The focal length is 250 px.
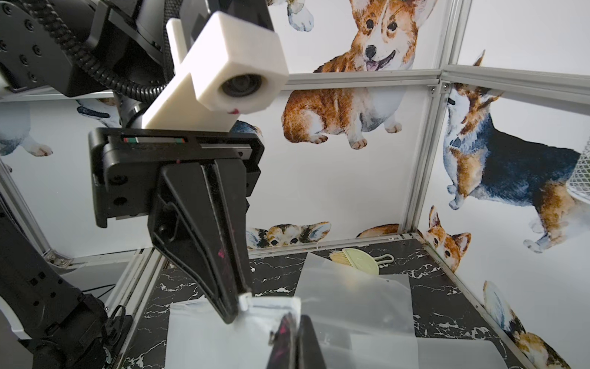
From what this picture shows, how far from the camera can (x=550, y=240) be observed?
39.8 cm

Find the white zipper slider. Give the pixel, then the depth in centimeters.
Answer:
(244, 299), 12.1 centimeters

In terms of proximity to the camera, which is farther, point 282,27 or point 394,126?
point 394,126

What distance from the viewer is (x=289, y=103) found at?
1.927 ft

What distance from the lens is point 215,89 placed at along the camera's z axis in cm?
9.3

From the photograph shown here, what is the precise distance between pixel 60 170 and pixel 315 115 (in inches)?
24.14

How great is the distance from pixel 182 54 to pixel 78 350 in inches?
18.64

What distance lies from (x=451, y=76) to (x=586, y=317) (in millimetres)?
458

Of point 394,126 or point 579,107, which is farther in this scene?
point 394,126

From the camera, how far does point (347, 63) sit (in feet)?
1.861

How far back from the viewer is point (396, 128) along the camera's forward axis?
0.642 meters

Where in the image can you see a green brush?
(357, 260)

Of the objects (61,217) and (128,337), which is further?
(61,217)

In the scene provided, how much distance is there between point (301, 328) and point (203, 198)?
0.079 metres

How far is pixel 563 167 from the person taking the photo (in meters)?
0.375

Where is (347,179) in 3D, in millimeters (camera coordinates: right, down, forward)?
(147, -13, 692)

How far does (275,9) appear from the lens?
0.510 meters

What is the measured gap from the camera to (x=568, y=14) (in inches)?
14.08

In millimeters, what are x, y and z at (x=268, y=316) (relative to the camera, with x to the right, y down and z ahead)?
(-11, 54, 110)
